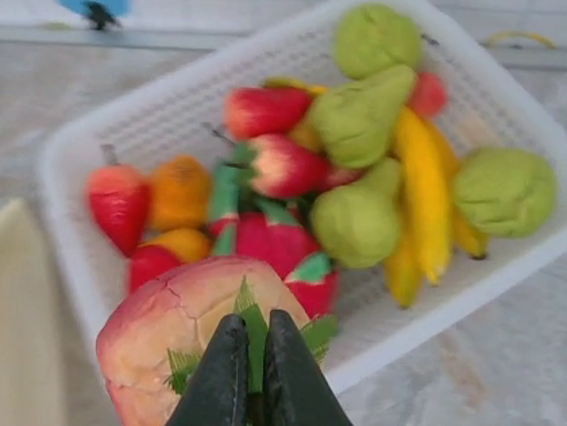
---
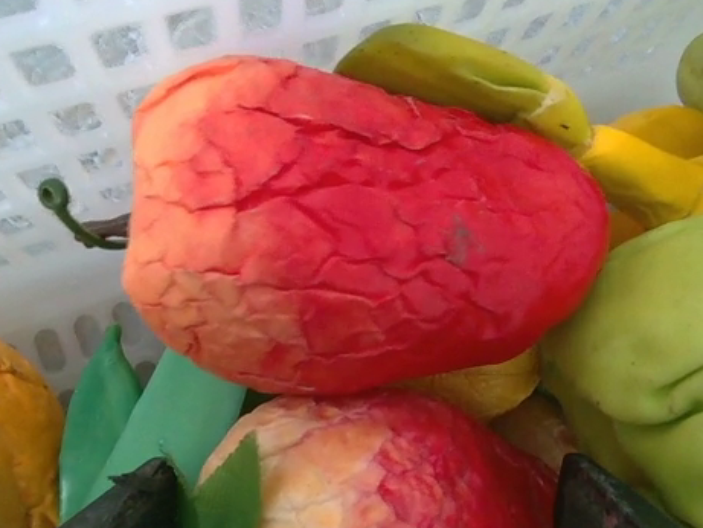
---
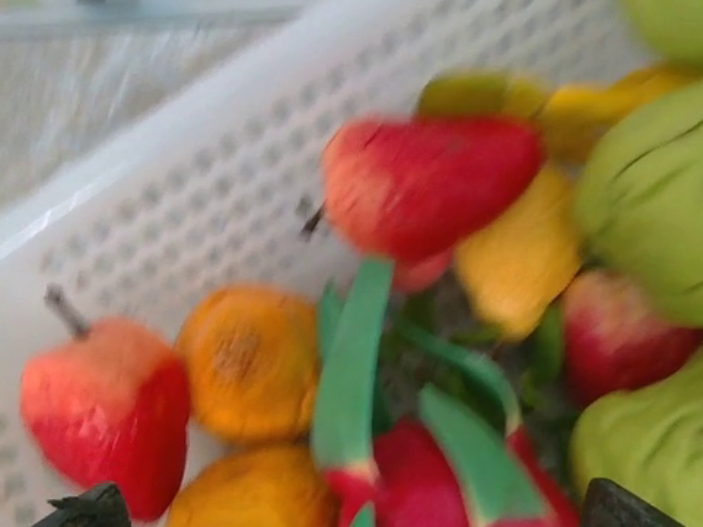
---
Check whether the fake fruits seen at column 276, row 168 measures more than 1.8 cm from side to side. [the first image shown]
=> Yes
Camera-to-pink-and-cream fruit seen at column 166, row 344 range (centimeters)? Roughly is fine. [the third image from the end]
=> 10 cm
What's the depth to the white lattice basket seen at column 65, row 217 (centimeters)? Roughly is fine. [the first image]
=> 38 cm
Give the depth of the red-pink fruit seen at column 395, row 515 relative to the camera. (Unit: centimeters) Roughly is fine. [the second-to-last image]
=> 7 cm
